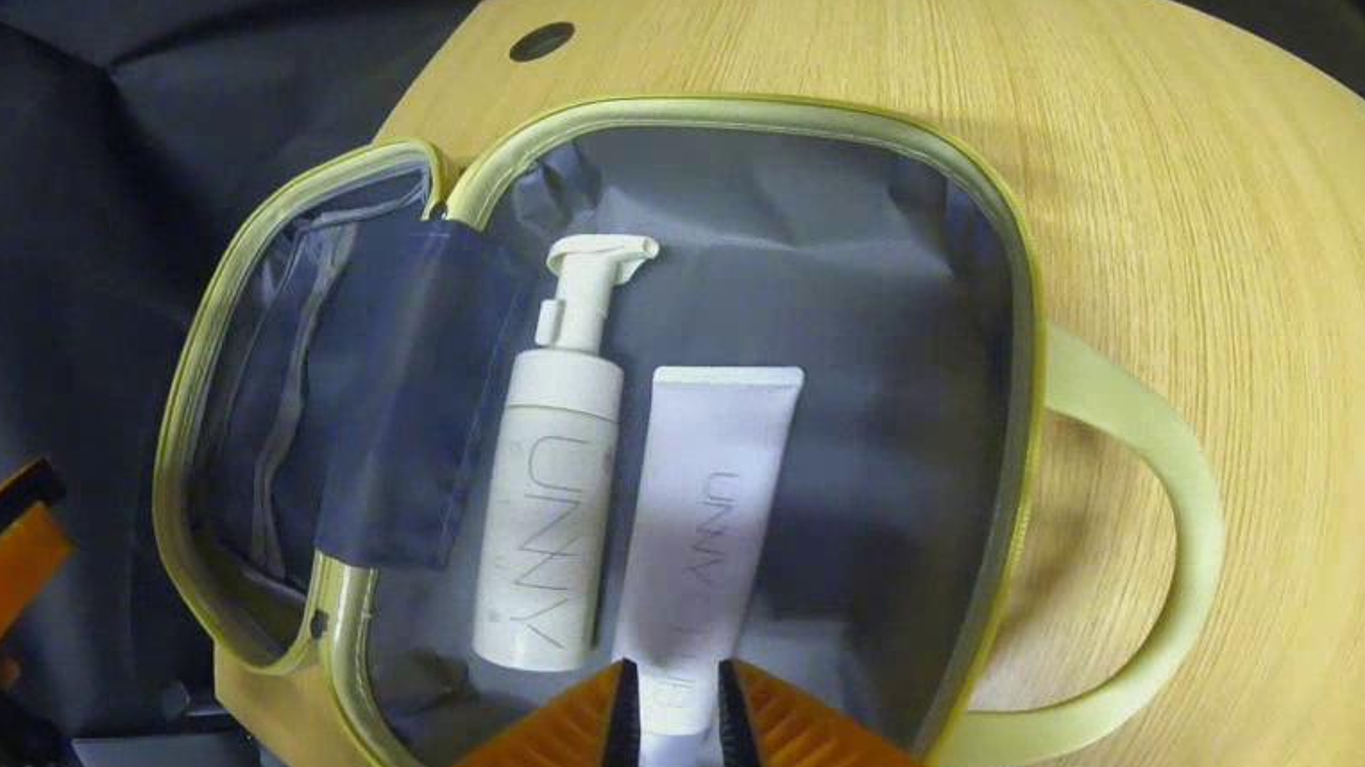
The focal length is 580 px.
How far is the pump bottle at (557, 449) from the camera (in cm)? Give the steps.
Actual size ≈ 4.3 cm
Edge pixels: (497, 441), (614, 458)
Size in pixels = √((614 - 497)² + (458 - 441)²) = 118 px
Distance = focal length × actual size / size in pixels = 580 × 4.3 / 118 = 21.1 cm
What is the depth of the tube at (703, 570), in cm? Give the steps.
Actual size ≈ 4.6 cm
Edge pixels: (626, 552), (751, 582)
Size in pixels = √((751 - 626)² + (582 - 552)²) = 129 px
Distance = focal length × actual size / size in pixels = 580 × 4.6 / 129 = 20.7 cm
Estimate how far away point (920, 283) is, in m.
0.191
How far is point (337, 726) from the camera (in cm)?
26.6
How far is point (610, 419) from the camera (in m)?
0.211
